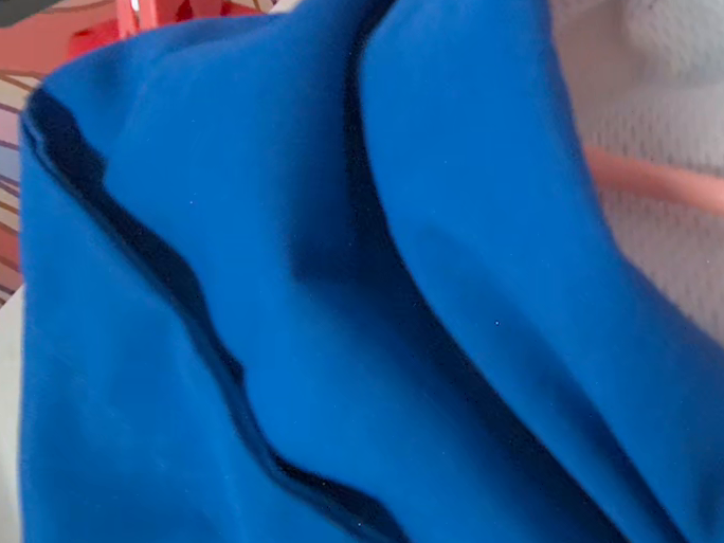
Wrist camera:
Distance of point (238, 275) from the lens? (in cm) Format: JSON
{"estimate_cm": 11}
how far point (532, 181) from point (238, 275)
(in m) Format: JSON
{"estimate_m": 0.05}
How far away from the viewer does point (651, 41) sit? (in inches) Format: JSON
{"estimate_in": 4}
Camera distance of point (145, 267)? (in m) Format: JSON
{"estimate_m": 0.13}
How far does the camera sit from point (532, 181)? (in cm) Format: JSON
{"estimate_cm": 8}
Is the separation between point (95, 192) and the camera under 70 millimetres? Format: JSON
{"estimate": false}
